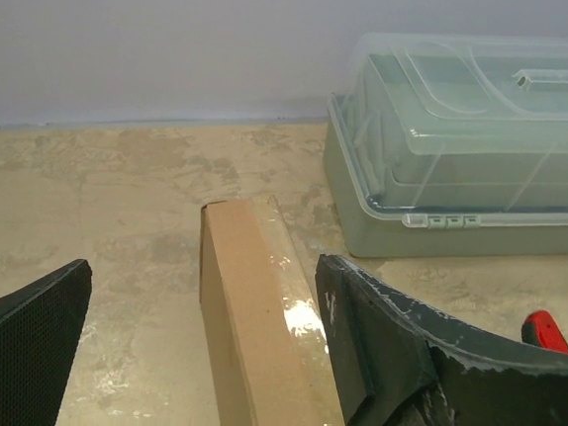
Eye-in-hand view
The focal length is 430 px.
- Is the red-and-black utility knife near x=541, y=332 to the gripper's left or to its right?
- Right.
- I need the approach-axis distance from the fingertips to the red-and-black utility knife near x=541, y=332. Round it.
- 9 cm.
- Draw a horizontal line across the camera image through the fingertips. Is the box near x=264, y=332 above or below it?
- Below.
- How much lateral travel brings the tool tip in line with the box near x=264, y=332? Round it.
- Right: 3 cm.
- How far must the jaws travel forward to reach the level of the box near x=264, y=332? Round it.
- 4 cm.
